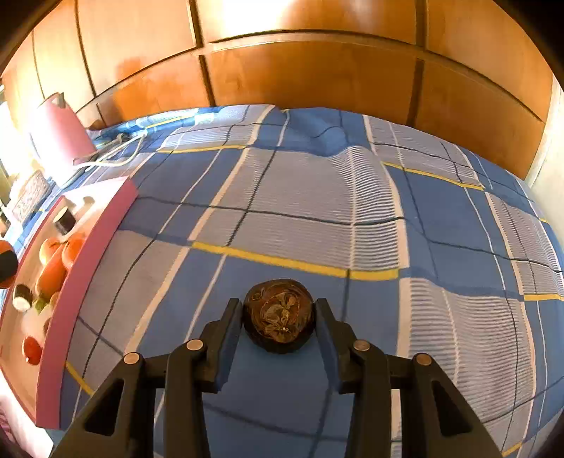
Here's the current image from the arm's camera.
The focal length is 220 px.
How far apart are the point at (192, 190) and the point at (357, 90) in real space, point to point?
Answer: 31.9 centimeters.
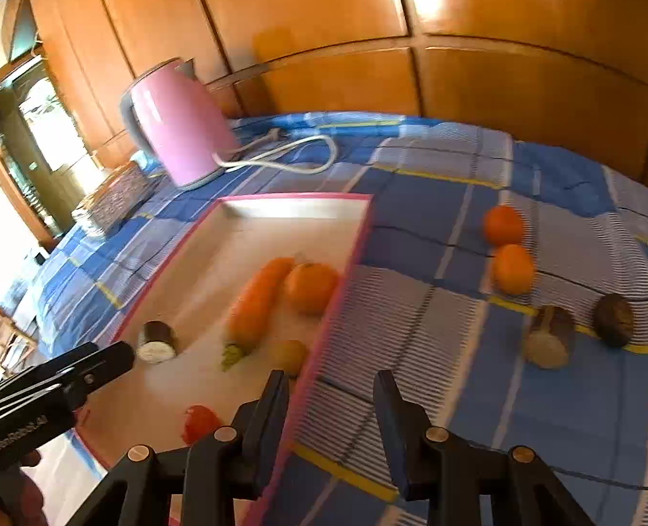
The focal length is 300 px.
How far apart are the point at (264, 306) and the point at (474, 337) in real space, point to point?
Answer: 15.4 centimeters.
